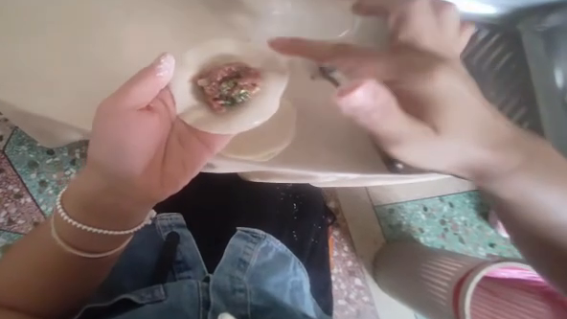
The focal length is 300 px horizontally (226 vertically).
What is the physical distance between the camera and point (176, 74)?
0.166 metres

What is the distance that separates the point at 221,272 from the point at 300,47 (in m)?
0.306

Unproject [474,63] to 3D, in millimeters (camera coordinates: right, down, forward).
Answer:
(191, -136, 368)

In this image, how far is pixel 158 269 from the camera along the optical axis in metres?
0.329

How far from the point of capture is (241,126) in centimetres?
18.9

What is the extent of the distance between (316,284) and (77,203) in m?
0.388

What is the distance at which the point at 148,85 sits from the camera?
0.142 metres

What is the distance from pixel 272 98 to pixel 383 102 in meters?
0.070

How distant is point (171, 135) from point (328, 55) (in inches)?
4.16

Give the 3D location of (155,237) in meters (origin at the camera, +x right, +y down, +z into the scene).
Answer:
(-0.143, 0.117, 0.351)

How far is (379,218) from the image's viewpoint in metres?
1.260

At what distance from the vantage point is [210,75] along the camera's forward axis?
174 mm

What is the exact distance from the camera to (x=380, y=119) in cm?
15.0

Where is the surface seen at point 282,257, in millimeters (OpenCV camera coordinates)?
(-9, 147, 418)

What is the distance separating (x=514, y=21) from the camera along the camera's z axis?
0.386 metres

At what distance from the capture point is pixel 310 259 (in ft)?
1.566

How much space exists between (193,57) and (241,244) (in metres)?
0.304
